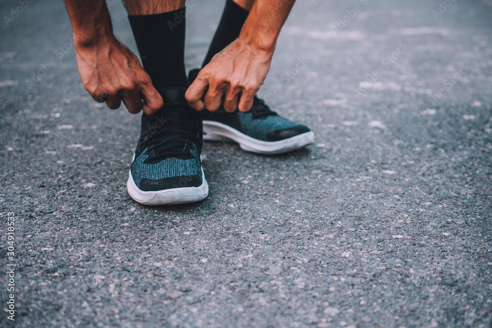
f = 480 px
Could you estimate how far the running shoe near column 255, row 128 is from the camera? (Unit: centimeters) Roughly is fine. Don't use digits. seventy-seven centimetres
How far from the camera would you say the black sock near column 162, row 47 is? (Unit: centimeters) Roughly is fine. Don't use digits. sixty-six centimetres
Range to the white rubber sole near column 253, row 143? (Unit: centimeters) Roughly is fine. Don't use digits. seventy-eight centimetres
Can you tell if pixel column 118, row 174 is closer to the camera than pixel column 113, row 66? no
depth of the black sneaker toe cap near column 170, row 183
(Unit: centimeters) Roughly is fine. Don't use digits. sixty-one centimetres
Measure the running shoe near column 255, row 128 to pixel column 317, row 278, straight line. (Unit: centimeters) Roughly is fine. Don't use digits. thirty-one centimetres
